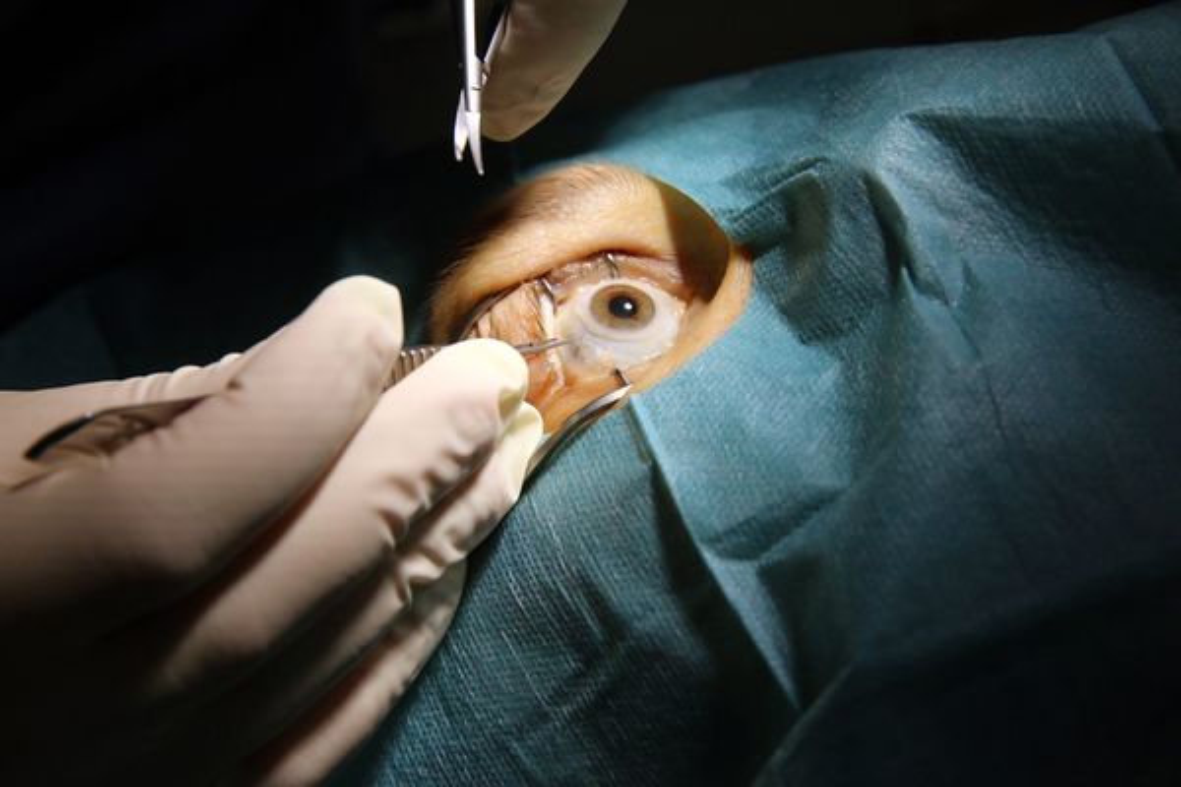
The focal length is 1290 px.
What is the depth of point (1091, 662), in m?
0.210
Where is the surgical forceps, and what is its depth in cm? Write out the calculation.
Position in the image: (160, 414)
Opposite edges: (26, 453), (565, 343)
Size in pixels = √((565 − 26)² + (453 − 343)²) = 550 px
True size ≈ 9.3 cm
Distance = focal length × true size / size in pixels = 1290 × 9.3 / 550 = 21.8 cm
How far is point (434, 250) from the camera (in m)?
0.322
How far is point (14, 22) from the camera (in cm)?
32.5
